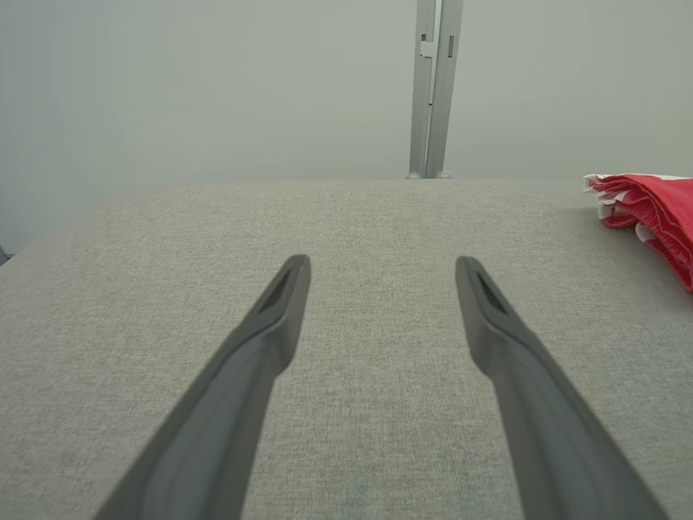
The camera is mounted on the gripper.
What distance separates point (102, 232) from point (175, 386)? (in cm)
approximately 23.5 cm

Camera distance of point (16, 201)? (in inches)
approximately 32.4 in

